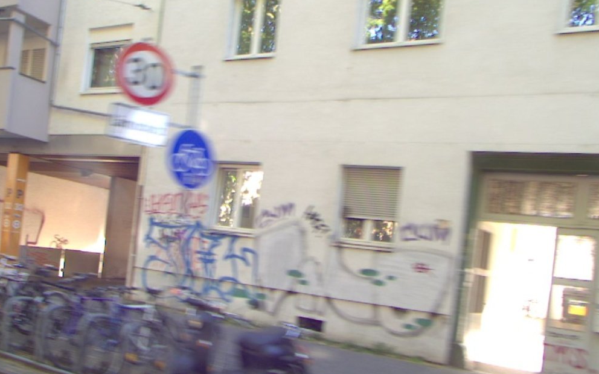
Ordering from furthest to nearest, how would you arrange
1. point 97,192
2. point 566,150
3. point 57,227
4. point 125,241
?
point 97,192 > point 57,227 > point 125,241 > point 566,150

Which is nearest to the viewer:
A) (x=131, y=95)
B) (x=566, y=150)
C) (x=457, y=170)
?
(x=131, y=95)

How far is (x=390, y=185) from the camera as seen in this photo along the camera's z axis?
10805mm

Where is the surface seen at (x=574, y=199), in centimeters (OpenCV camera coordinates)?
(429, 23, 999)

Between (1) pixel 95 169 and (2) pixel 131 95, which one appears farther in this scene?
(1) pixel 95 169

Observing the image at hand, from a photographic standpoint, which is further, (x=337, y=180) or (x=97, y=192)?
(x=97, y=192)

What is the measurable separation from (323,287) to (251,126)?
342 centimetres

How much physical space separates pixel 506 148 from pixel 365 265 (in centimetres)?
289

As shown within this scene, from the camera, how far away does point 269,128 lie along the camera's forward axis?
38.8 feet

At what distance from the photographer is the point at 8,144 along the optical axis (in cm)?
1542

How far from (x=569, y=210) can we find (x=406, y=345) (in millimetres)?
3269

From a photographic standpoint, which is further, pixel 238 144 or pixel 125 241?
pixel 125 241

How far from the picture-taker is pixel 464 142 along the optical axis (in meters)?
10.2

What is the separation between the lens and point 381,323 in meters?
10.4

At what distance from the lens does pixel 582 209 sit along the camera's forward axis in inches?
390

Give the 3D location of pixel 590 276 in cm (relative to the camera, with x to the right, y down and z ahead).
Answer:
(444, 136, 967)

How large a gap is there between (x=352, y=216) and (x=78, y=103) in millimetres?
7644

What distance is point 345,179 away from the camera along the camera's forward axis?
11176mm

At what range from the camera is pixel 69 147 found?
14408mm

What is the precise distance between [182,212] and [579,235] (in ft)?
24.0

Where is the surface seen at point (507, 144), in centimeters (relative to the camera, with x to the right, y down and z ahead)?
(323, -61, 996)

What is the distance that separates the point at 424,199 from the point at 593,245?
2597mm

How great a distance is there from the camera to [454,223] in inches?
398
